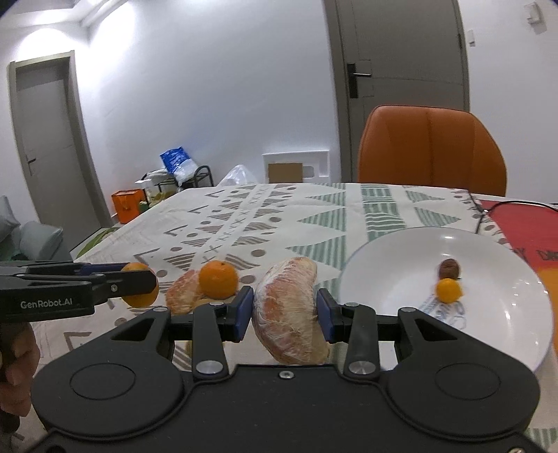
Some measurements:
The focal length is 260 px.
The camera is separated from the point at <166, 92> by 170.9 cm.
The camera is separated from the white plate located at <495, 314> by 17.2 cm.
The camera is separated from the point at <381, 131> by 63.9 cm.
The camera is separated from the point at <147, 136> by 194.3 cm.
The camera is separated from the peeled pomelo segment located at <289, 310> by 11.3 cm.
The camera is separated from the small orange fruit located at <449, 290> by 19.7 cm.
